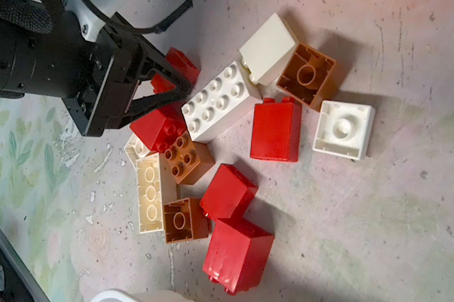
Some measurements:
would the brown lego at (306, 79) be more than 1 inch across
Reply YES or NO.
YES.
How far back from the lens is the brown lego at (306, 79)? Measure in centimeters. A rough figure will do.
25 centimeters.
